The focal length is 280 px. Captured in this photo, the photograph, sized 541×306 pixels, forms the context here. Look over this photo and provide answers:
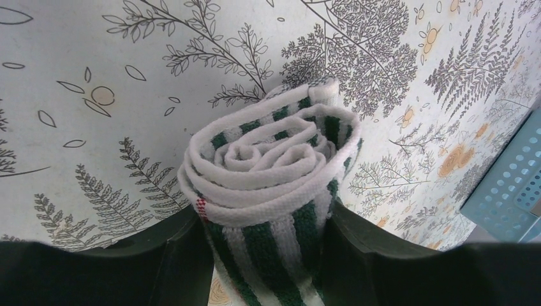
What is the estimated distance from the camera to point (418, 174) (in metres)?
0.293

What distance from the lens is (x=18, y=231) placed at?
0.106 m

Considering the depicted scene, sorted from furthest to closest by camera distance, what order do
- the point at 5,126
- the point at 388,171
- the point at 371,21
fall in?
the point at 388,171 > the point at 371,21 > the point at 5,126

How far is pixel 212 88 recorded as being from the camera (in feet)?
0.397

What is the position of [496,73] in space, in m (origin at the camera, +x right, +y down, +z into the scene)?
(0.228, -0.083, 0.275)

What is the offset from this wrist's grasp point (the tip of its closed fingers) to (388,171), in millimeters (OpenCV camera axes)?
(110, -5, 102)

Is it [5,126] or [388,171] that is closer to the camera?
[5,126]

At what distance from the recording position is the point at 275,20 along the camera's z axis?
0.398ft

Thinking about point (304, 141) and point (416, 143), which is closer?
point (304, 141)

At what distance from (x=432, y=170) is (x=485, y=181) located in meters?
0.207

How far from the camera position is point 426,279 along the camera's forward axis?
1.77 inches

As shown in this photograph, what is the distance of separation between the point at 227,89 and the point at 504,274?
11.4cm

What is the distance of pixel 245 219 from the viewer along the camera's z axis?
0.301 feet

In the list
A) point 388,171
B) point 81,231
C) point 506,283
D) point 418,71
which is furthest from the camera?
point 388,171

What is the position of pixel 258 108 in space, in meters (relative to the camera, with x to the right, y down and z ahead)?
(-0.006, -0.021, 0.125)

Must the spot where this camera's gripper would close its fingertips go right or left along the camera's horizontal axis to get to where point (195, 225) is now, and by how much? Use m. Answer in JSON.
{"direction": "left", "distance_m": 0.024}

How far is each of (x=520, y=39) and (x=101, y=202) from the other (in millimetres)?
375

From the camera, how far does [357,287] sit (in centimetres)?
6.9

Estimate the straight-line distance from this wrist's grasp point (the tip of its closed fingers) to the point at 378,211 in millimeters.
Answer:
178

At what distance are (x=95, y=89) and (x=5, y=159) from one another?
0.125ft

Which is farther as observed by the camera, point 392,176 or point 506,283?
point 392,176

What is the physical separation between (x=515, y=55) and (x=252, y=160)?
0.327 metres

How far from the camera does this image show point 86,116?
0.328 feet

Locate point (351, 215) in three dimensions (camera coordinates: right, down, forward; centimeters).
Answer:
(2.9, 2.2, 10.1)

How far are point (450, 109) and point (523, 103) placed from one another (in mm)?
205

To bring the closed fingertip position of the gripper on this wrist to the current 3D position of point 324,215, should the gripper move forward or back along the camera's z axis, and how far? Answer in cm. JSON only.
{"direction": "back", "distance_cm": 4.7}

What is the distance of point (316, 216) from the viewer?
10.0 centimetres
